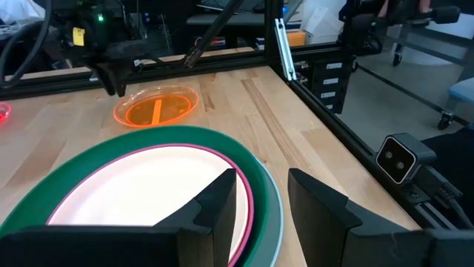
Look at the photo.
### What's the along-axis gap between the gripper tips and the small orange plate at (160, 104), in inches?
14.6

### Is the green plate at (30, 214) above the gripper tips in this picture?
no

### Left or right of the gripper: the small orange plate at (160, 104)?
left

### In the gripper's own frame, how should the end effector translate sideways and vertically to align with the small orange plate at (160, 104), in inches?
left 6.6; down 1.9

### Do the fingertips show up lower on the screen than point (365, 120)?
yes

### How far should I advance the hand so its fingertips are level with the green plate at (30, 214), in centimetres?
9.6

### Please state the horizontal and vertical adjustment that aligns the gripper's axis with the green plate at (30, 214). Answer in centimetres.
left 21.7; down 9.8

